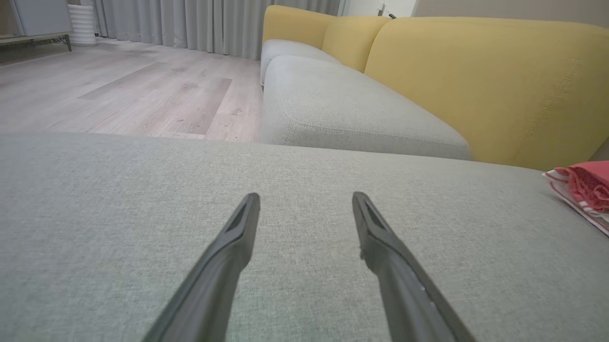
Operator: Point to a grey sofa seat.
Robot: 95,213
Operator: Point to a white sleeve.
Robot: I'd need a view that shows the white sleeve, and this one doesn't.
